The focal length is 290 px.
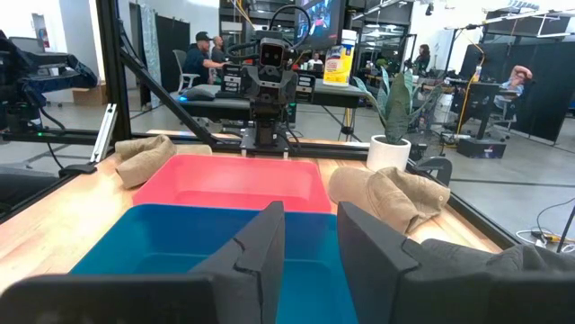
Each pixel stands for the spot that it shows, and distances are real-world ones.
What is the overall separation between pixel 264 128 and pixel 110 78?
14.80 inches

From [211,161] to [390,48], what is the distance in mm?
4996

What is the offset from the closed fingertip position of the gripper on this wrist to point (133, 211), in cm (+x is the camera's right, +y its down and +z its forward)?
(-18.9, 3.8, 23.1)

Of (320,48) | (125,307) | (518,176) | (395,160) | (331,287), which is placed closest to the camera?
(125,307)

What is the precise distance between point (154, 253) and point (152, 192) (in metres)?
0.087

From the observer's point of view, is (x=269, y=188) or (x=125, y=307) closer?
(x=125, y=307)

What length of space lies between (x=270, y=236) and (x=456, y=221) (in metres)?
0.540

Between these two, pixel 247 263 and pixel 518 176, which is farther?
pixel 518 176

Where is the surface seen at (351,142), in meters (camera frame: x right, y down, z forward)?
(0.201, -0.062, 0.880)

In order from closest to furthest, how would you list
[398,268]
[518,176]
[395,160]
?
[398,268] < [395,160] < [518,176]

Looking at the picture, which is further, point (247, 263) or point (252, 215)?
point (252, 215)

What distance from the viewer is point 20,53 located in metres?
0.669

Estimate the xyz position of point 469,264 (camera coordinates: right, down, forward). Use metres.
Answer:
(0.218, 0.119, 0.341)

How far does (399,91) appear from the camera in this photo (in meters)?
0.621

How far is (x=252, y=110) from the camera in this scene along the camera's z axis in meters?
0.721

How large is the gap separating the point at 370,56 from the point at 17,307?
17.467 ft

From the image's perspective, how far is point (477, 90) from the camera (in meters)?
3.574

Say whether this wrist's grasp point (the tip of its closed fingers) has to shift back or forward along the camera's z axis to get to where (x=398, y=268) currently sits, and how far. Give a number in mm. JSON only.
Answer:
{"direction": "back", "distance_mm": 48}

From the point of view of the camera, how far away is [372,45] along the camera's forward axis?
15.732ft

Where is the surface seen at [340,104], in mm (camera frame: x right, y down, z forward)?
(204, -214, 1066)

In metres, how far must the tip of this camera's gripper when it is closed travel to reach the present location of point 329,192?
0.462

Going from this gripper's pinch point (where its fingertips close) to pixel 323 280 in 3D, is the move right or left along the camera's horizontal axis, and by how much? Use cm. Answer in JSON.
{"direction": "right", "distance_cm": 3.7}

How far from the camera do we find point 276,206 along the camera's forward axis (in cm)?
9.8

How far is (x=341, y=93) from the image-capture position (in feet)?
3.415

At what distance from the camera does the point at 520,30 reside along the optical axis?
4134mm

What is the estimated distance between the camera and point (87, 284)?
3.4 centimetres

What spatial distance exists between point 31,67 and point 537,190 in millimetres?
3836
